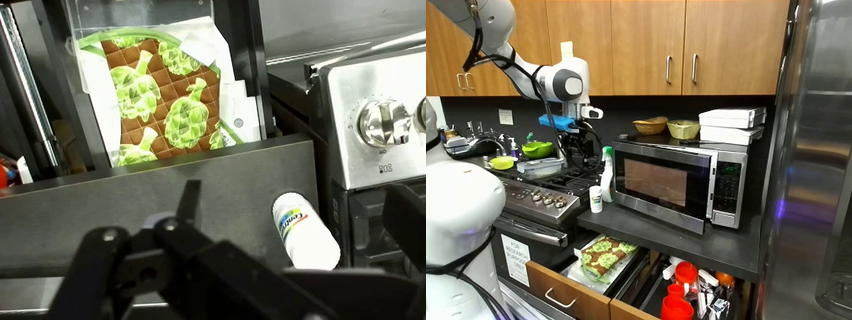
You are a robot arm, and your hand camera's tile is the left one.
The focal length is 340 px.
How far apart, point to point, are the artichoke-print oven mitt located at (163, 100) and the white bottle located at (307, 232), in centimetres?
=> 25.5 centimetres
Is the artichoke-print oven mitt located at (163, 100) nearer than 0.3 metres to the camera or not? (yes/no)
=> No
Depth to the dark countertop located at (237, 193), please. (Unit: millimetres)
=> 437 millimetres
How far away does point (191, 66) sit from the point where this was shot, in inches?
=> 17.8 inches
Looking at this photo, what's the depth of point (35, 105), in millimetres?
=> 506 millimetres
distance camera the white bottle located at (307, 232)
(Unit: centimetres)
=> 35.6 centimetres
